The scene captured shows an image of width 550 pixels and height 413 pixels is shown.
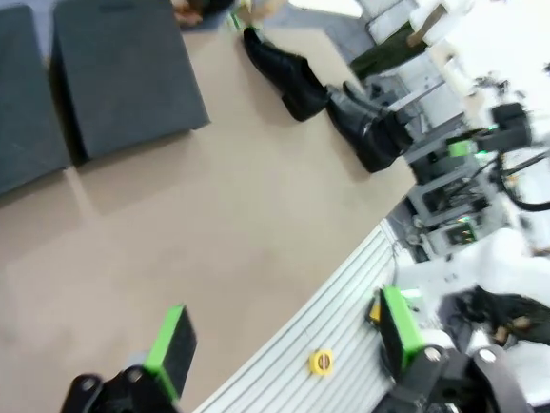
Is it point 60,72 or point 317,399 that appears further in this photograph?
point 317,399

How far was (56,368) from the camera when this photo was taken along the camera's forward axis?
1.097ft

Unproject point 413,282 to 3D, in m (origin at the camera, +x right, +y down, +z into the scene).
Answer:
(0.410, 0.224, 0.956)

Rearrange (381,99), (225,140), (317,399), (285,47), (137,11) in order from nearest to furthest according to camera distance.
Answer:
(137,11) → (225,140) → (317,399) → (285,47) → (381,99)

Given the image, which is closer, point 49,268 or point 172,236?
point 49,268

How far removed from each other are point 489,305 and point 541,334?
0.563 m

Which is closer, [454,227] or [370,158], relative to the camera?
[370,158]

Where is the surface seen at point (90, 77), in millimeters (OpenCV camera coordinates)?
(-250, -175, 402)

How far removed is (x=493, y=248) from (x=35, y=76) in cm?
98.9

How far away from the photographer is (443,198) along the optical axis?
277.1 centimetres

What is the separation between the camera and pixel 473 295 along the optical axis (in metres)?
2.686

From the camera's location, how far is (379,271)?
3.300 ft

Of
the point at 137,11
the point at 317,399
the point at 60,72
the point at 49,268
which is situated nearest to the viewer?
the point at 49,268

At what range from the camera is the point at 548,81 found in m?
2.655

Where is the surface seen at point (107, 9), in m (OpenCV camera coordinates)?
(-0.253, -0.294, 0.418)

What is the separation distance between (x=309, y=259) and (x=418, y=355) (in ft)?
1.865

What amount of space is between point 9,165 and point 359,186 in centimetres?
74.4

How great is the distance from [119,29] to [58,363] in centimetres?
46.9

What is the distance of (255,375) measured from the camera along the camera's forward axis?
651 mm

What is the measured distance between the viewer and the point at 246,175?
63.5cm

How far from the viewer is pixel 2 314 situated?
31.4 centimetres

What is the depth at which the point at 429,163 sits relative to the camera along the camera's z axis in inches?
113.31

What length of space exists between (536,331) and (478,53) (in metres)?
2.882
